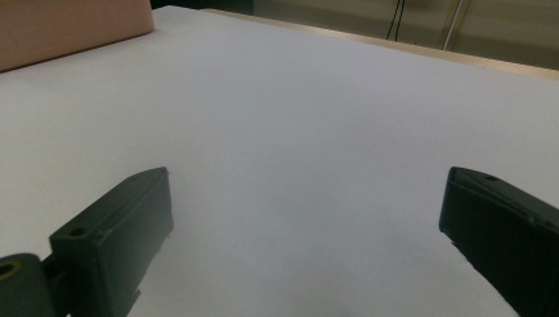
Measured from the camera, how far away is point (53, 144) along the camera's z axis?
0.233 meters

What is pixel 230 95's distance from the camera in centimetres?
29.4

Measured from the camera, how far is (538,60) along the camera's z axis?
114.8cm

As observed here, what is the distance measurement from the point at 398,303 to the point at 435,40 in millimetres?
1449

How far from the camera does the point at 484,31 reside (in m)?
1.182

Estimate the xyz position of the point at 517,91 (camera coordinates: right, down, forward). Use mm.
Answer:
(251, -70, 297)

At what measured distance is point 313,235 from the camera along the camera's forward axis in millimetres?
165

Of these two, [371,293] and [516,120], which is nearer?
[371,293]

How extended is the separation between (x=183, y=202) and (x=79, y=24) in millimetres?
346

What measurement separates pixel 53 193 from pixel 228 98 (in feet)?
0.543

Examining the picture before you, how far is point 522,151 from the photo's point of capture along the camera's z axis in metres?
0.222

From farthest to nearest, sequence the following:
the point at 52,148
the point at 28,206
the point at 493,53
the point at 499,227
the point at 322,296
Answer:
the point at 493,53 → the point at 52,148 → the point at 28,206 → the point at 322,296 → the point at 499,227

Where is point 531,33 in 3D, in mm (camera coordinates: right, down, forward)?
(992, -489, 1114)

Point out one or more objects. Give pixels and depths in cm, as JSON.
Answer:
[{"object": "tray", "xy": [73, 25], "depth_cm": 37.1}, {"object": "bare table", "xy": [297, 119], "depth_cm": 26.0}]

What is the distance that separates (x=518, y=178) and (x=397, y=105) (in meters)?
0.116

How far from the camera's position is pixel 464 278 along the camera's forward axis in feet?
0.474

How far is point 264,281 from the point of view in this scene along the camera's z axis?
0.473ft

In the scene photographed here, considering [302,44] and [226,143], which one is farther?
[302,44]
